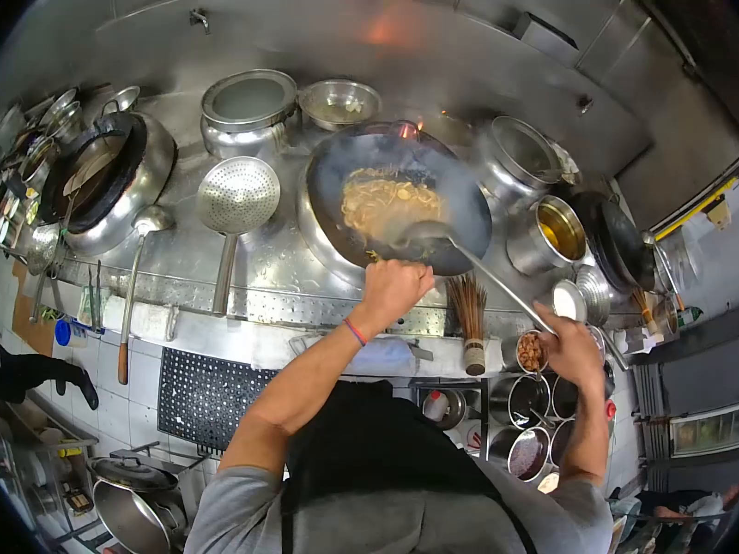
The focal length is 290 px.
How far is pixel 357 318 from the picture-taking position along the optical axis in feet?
1.40

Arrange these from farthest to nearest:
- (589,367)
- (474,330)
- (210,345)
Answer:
(474,330), (210,345), (589,367)

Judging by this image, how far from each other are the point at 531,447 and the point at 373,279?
0.63 metres

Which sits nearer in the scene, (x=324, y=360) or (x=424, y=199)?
(x=324, y=360)

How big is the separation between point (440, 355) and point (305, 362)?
371mm

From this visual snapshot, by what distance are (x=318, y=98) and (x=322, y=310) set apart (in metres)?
0.76

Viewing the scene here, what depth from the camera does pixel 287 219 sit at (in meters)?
0.76

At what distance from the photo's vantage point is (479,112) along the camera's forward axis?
1.03 meters

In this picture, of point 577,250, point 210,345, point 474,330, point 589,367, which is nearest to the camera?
point 589,367

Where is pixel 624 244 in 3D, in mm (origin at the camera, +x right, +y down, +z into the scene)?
(1108, -128, 863)

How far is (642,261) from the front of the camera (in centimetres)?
83.8

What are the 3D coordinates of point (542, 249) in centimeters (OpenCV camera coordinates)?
(50.1, -7.7, 71.4)

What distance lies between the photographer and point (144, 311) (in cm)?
53.2

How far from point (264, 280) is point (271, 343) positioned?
0.18 m

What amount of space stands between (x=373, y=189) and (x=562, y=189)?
0.92 meters

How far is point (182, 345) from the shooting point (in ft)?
1.84

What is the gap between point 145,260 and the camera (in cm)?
63.6

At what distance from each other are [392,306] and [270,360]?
331mm

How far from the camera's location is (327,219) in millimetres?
579

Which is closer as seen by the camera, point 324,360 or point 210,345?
point 324,360

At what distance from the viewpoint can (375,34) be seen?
34.62 inches

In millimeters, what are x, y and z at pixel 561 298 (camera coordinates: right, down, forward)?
(578, 70, 719)

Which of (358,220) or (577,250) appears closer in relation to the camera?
(358,220)
